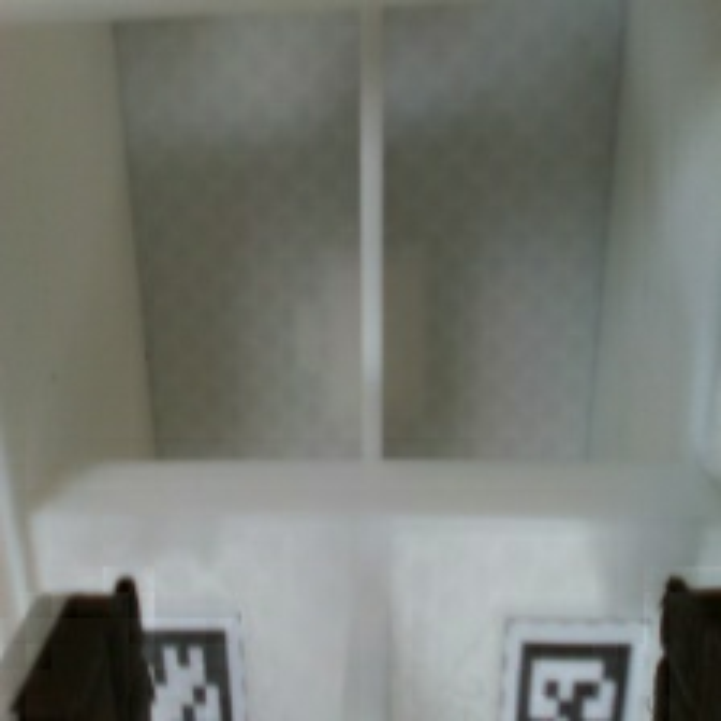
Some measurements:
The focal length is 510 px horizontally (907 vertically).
1. depth from camera for the surface at (127, 432)
Give it in mm. Return JSON.
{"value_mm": 132}
2. How long would a straight line from the surface at (584, 519) to the surface at (249, 114) be? Give it in mm. Return JSON.
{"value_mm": 93}
3. Is it more than 80 mm from the camera to the surface at (342, 165)? Return JSON.
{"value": true}
4. distance camera the surface at (626, 252)
Give it in mm. Return JSON.
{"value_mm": 121}
5. Of the surface at (584, 519) and the surface at (255, 178), which has the smaller depth? Return JSON.
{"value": "surface at (584, 519)"}
6. From the camera's point of view, is the surface at (249, 114) more than 200 mm away? Return JSON.
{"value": false}
